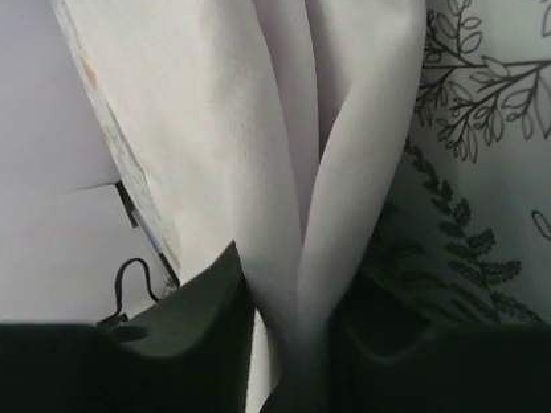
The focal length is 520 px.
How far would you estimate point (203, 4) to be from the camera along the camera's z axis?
8.9 centimetres

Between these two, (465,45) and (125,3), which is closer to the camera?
(465,45)

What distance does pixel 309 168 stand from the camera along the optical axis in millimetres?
93

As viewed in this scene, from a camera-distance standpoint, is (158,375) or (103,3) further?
(103,3)

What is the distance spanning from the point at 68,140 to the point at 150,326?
2.434ft

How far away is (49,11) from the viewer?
66.4 cm

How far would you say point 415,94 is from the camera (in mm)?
80

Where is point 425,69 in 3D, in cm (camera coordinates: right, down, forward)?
(2.4, -2.2, 8.0)

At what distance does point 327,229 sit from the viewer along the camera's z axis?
9.2cm

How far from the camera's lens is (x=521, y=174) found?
7.2cm

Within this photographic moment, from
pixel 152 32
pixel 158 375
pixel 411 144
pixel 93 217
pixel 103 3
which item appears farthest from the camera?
pixel 93 217

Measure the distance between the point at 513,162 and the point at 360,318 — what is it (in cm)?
3.3

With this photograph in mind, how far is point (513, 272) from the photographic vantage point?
83mm

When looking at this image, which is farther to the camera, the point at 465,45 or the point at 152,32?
the point at 152,32

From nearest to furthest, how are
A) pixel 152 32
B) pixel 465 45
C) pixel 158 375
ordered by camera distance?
pixel 158 375
pixel 465 45
pixel 152 32

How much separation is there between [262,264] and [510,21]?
5.8 centimetres

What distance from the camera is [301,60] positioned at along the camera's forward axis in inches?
3.45

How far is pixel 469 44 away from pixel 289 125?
3.4 cm

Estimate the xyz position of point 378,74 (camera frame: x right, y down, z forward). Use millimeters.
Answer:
(16, -20, 77)

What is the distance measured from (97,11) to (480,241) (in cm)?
16.3

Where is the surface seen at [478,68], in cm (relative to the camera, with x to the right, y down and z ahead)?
(2.8, -1.9, 7.0)

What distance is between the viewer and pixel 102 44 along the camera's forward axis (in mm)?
209

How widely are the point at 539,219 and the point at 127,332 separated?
0.061 meters
